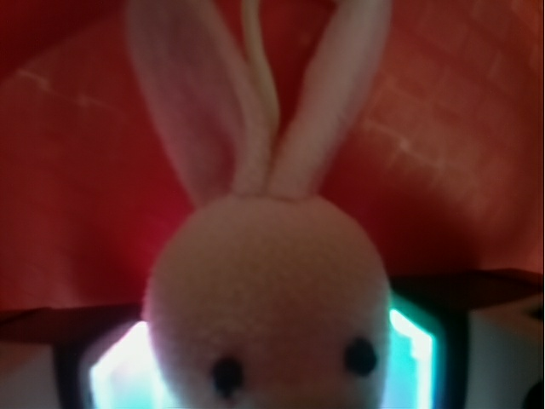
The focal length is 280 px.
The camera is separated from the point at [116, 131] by 6.6 centimetres.
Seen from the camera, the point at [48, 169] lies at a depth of 7.0 centimetres.
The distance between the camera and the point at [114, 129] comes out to 6.6 centimetres.
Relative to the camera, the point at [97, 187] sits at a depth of 7.1 centimetres.
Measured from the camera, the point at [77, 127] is 6.6 centimetres away.
